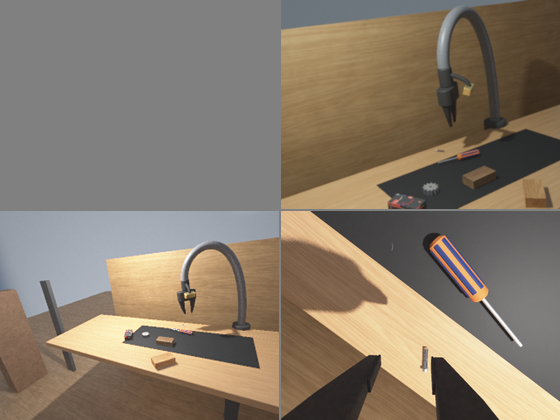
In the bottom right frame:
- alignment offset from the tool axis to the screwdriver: right: 0.05m and up: 0.05m
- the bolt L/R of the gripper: right
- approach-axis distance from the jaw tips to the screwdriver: 0.08m
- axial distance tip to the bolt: 0.09m
